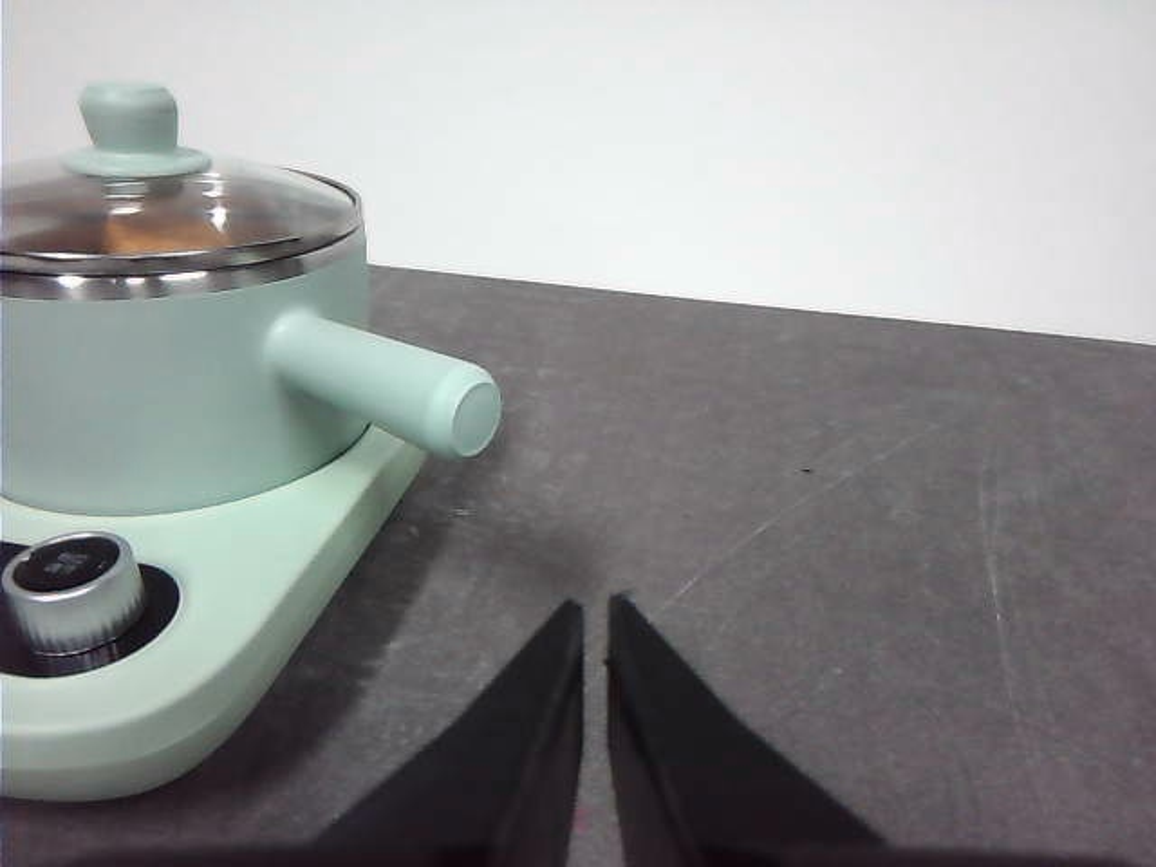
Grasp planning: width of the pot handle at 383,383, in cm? Something like 2.9 cm.
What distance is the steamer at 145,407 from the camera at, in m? 0.272 m or so.
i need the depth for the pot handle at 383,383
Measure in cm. The depth is 25.9 cm.
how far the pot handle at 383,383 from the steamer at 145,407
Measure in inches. Looks like 3.3 in.
